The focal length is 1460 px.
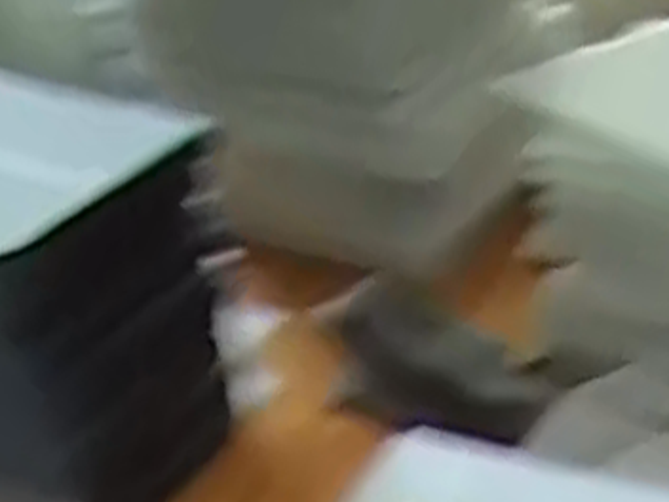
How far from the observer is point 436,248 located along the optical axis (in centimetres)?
65.5

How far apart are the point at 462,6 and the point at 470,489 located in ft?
0.934

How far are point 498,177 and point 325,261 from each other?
0.150 meters

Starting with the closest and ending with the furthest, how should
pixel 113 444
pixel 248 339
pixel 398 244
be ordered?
pixel 113 444, pixel 248 339, pixel 398 244

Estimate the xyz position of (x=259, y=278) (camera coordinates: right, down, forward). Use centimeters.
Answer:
(-3.9, 1.4, 75.6)

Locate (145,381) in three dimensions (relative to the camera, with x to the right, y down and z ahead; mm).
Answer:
(-72, 49, 553)

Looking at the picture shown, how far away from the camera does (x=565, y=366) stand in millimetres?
599

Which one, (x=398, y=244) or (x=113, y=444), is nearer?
(x=113, y=444)

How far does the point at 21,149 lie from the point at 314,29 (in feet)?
0.728

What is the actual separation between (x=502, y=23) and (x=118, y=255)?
0.902 feet

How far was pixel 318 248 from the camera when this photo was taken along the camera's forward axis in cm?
71.8

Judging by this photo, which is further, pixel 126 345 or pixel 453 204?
pixel 453 204

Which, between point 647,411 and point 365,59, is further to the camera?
point 365,59

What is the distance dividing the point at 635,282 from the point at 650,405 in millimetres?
54

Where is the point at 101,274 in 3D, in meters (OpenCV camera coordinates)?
(-0.083, 0.009, 0.520)

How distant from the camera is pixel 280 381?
613 millimetres

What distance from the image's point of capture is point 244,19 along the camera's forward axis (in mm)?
727

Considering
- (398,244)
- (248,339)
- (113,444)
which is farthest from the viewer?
(398,244)

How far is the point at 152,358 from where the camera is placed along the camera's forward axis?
55.8 centimetres

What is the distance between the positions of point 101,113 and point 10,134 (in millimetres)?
35

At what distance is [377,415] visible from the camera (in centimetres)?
60.0

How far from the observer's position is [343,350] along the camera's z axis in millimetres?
611

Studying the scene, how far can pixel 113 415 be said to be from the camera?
53.7 centimetres
